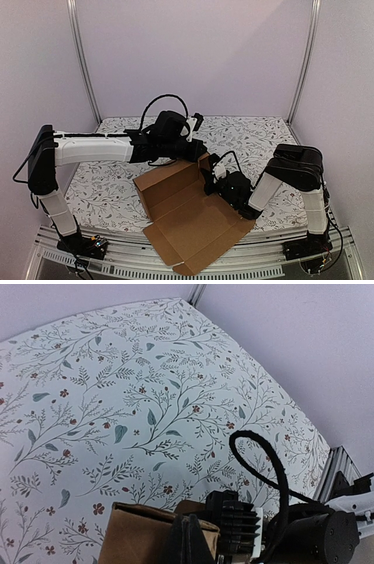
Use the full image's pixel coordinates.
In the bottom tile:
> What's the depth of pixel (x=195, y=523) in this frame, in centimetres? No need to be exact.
8 centimetres
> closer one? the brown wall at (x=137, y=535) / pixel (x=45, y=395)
the brown wall at (x=137, y=535)
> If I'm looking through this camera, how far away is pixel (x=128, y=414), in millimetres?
323 millimetres
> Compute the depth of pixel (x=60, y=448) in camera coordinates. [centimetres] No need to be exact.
25 centimetres
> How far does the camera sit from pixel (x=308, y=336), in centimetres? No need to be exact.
46 centimetres
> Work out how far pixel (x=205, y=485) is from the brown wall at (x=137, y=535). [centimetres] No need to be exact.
23 centimetres
